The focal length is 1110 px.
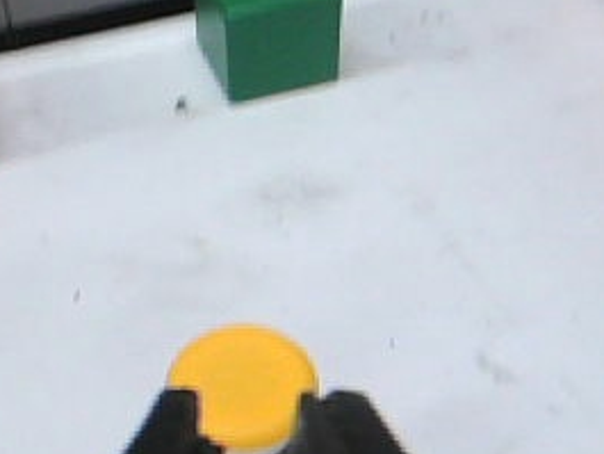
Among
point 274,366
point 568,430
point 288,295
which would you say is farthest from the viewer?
point 288,295

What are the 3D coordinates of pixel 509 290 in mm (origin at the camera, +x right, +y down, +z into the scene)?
(73, 22, 394)

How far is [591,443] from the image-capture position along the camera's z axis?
35.2cm

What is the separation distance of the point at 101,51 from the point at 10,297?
13.8 centimetres

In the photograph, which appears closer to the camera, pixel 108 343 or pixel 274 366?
pixel 274 366

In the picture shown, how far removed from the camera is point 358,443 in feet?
0.335

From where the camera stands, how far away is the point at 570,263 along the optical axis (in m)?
0.403

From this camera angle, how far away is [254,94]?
45.7cm

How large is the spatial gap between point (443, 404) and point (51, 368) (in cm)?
12.9

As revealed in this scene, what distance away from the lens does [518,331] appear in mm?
382

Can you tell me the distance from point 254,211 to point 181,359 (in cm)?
14.3

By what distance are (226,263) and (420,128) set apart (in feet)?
0.342

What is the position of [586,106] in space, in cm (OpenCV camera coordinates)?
(11.6, -4.9, 46.0)

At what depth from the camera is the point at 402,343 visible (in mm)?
377

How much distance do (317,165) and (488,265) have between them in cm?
7.9

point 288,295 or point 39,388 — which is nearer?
point 39,388

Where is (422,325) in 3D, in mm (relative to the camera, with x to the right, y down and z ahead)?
(41, 33, 383)

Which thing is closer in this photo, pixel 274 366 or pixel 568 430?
pixel 274 366

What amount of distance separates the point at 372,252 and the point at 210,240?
59mm

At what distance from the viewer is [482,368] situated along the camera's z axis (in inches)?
14.62

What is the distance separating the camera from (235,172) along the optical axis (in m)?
0.433

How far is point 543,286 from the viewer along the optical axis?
0.396 meters

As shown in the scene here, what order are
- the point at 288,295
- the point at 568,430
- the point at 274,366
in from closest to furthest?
1. the point at 274,366
2. the point at 568,430
3. the point at 288,295
